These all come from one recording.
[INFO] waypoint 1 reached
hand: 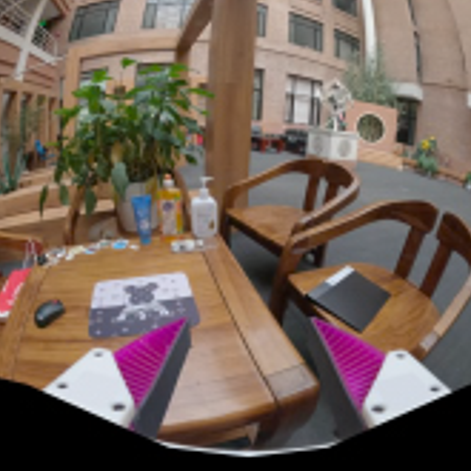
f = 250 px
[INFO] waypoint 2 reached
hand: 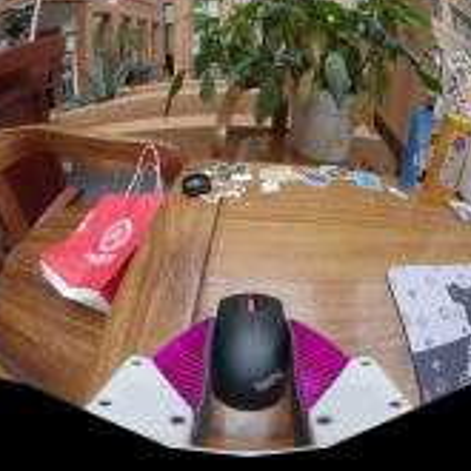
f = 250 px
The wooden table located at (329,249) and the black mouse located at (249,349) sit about 185 mm from each other.
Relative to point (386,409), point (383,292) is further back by 164 mm.
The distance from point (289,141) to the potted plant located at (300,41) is 516 mm.
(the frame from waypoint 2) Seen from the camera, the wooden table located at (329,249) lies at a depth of 275 mm.
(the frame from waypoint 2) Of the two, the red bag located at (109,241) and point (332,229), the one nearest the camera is point (332,229).
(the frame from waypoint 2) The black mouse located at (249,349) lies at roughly 126 mm from the camera.
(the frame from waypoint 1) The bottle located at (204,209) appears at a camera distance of 812 mm.
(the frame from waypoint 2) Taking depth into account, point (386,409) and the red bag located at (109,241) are 529 mm apart.
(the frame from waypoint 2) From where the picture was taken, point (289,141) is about 1063 mm away.
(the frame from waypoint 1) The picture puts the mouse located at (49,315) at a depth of 429 mm.
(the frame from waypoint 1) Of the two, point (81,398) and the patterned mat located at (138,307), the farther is the patterned mat located at (138,307).
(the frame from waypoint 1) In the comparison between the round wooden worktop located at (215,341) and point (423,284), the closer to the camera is the round wooden worktop located at (215,341).
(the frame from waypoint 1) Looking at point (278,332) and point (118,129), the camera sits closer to point (278,332).
